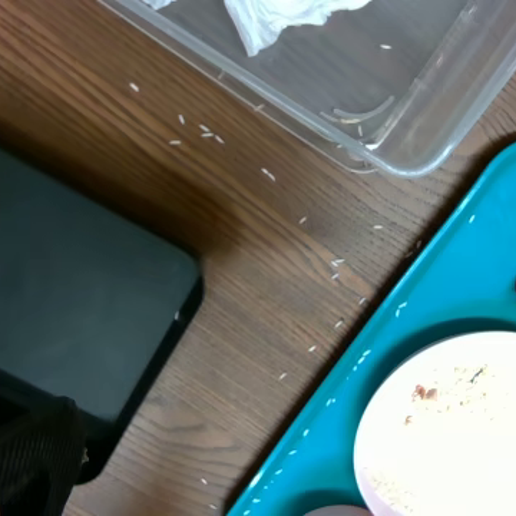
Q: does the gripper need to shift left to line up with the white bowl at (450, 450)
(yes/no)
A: No
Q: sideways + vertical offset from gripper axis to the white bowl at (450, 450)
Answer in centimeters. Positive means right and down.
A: 10.8, 21.1
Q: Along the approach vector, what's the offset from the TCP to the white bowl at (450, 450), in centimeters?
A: 18.0
